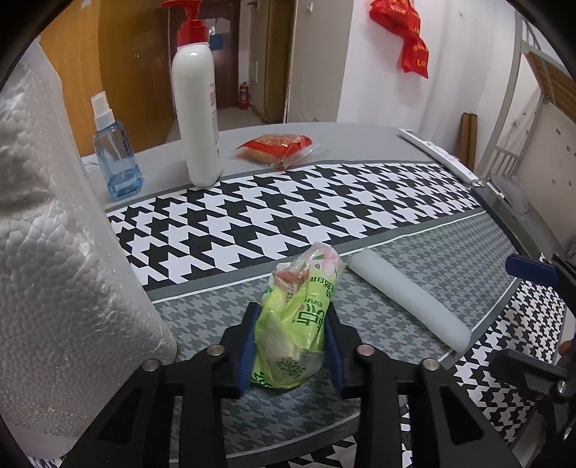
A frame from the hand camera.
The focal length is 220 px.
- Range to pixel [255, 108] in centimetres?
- 269.2 cm
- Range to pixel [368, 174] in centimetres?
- 24.9 cm
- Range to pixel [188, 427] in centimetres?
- 4.1 cm
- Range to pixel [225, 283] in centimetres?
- 14.3 cm
